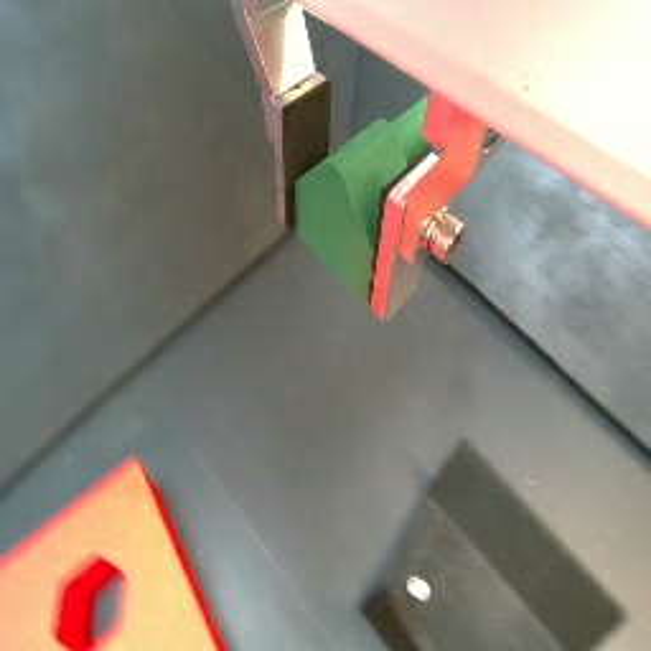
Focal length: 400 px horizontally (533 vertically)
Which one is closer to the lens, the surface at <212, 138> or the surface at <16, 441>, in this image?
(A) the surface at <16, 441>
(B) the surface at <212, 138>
(A)
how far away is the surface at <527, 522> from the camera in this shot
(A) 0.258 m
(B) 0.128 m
(A)
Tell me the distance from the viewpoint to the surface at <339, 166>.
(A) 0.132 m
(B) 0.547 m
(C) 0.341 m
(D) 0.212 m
(A)
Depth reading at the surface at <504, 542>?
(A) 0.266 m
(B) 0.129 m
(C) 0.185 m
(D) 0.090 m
(A)
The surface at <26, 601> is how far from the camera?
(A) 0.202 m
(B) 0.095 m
(A)
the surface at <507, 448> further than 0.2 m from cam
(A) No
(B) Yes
(B)
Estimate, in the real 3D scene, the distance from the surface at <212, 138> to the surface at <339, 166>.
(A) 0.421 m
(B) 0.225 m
(B)
